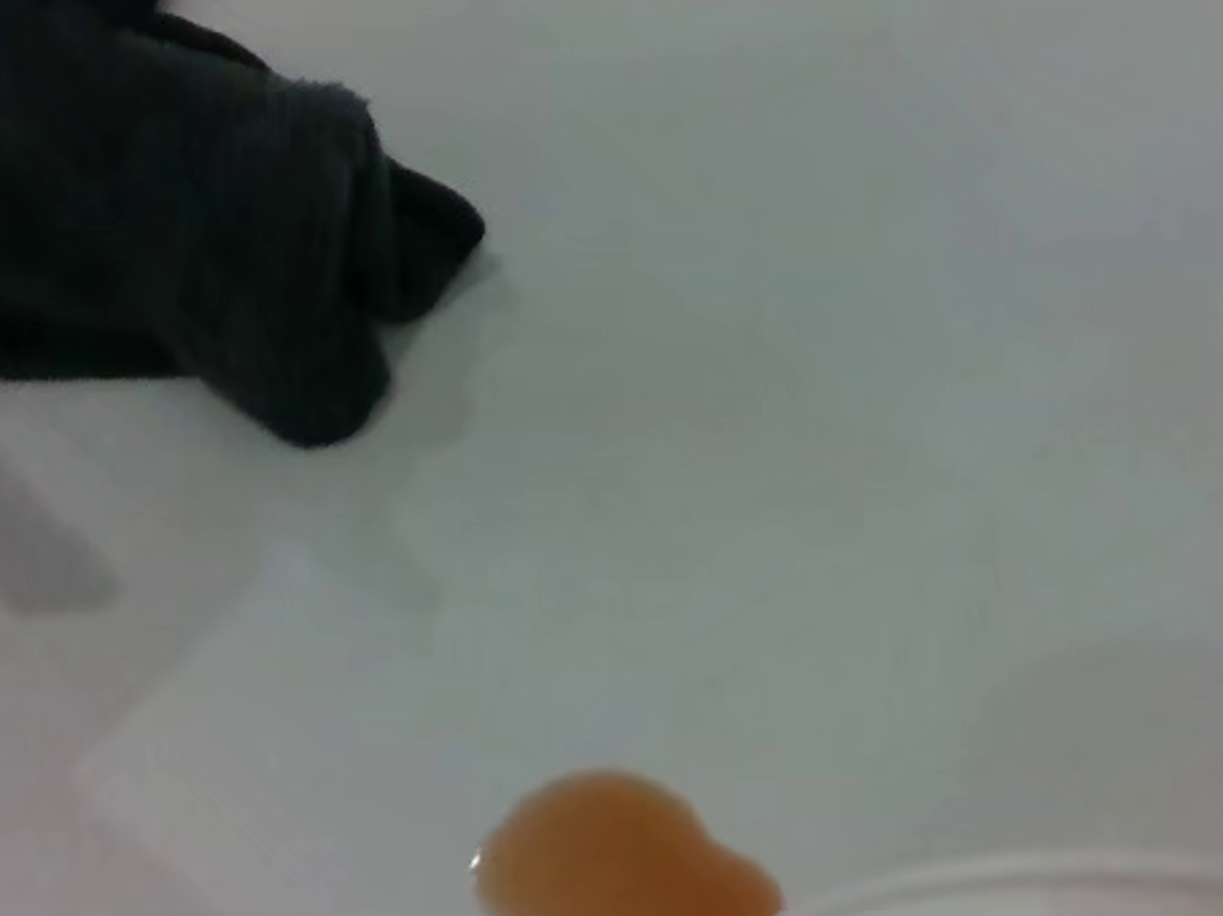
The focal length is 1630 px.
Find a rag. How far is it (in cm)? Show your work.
Location: (130, 230)
Edges: (17, 378), (256, 59)
Apparent size = √((256 − 17)² + (378 − 59)²) = 399 px
Real size ≈ 7.2 cm
Depth = focal length × real size ÷ apparent size = 1630 × 7.2 ÷ 399 = 29.4 cm
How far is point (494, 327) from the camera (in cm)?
31.2
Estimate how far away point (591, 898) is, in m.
0.249
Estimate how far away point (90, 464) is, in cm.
29.0
